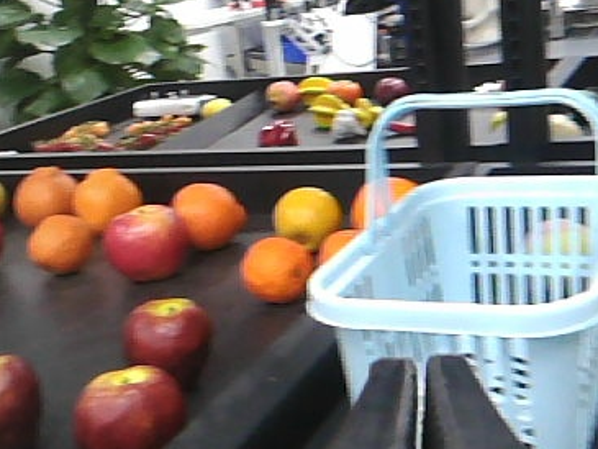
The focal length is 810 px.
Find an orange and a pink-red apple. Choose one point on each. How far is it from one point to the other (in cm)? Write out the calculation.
Orange: at (277, 264), depth ~ 87.0 cm
Pink-red apple: at (167, 330), depth ~ 70.3 cm
Offset across the image ~ 8.1 cm
Depth offset = 87.0 - 70.3 = 16.7 cm
Straight-line distance = sqrt(offset across the image**2 + depth offset**2) = sqrt(8.1**2 + 16.7**2) = 18.6 cm
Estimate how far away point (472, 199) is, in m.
0.73
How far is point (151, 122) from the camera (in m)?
1.98
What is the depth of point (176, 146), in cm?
161.9
